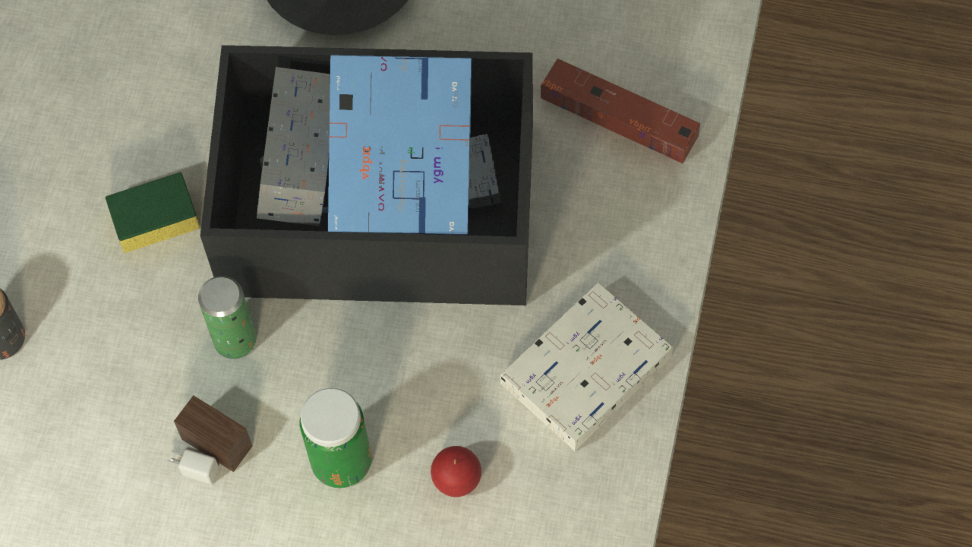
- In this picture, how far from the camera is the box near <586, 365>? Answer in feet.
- 8.3ft
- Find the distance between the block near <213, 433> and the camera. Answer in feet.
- 8.1ft
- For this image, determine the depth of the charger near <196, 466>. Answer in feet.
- 8.1ft
